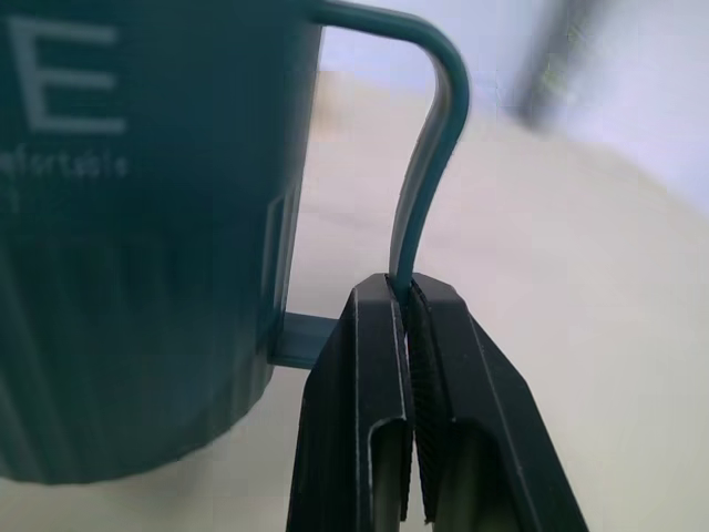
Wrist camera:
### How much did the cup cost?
Can't tell from the photo

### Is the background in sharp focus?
No, the background is blurry.

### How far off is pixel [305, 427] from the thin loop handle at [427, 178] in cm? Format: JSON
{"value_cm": 4.6}

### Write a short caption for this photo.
Gripper holding a teal cup's handle

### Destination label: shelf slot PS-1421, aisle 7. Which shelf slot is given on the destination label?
The label gives shelf slot PS-1421.

